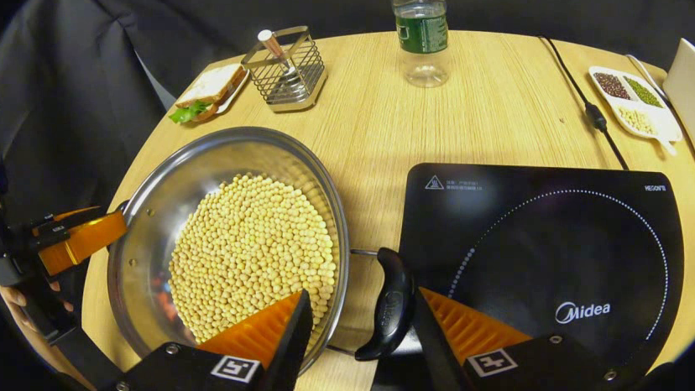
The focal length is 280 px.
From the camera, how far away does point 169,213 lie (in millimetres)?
248

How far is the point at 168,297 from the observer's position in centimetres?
21.3

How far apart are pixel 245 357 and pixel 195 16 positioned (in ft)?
2.250

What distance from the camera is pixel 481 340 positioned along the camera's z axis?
0.081m

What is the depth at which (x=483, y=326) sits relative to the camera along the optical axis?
9.0 cm

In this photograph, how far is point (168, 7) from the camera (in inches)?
14.00

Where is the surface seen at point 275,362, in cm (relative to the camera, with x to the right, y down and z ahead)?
(-2.5, 6.7, 7.5)

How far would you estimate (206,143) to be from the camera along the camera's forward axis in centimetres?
23.3

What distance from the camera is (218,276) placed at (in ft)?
0.708

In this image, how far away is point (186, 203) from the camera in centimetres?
25.6

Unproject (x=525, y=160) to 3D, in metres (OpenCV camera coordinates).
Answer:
(0.170, -0.035, 0.216)

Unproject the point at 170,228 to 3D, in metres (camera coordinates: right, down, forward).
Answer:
(-0.194, 0.045, 0.248)

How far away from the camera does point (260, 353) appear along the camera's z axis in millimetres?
79

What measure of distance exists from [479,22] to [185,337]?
0.664 metres
